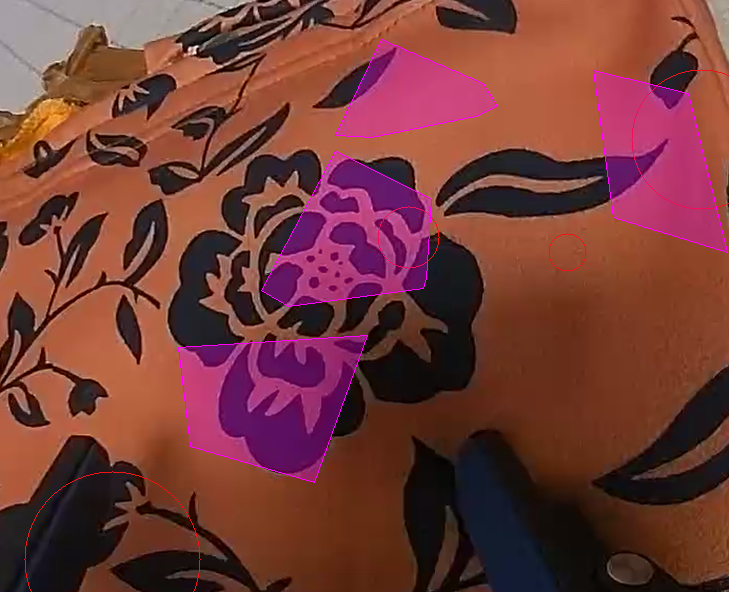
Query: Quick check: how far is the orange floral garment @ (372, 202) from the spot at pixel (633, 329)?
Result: Approx. 6.4 centimetres.
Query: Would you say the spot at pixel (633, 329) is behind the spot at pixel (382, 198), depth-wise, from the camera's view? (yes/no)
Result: No.
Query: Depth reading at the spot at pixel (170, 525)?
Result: Approx. 13.4 centimetres.
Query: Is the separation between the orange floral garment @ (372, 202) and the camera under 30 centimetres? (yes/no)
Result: Yes.
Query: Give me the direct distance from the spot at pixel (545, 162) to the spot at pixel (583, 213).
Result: Approx. 1.5 centimetres.
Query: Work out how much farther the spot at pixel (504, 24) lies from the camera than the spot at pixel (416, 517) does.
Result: Approx. 3.1 centimetres.
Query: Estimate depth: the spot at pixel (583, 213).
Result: Approx. 11.9 centimetres.
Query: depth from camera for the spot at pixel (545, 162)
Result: Approx. 12.7 centimetres.
